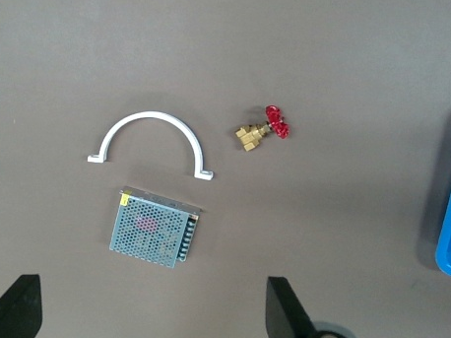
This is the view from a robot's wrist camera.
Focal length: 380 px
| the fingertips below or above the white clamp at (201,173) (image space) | below |
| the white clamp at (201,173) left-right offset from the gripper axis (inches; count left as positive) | -1.8 |
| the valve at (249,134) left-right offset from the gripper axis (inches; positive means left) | -4.6 |
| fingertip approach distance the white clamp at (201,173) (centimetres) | 42.7 |
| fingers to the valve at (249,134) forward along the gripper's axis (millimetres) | 414 |
